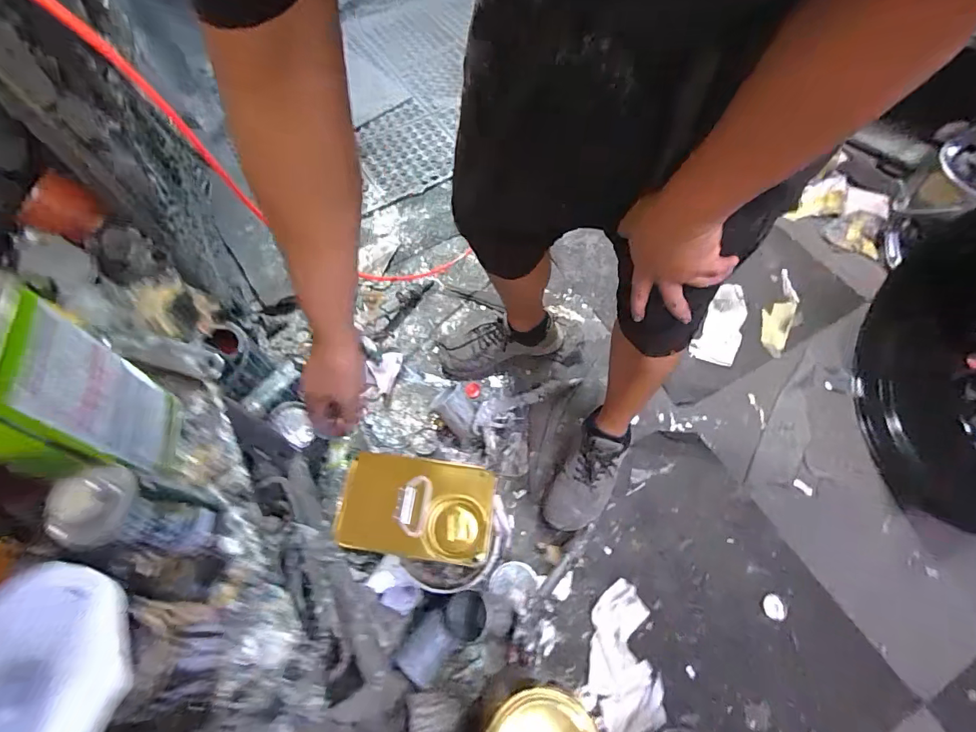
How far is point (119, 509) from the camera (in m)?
0.31
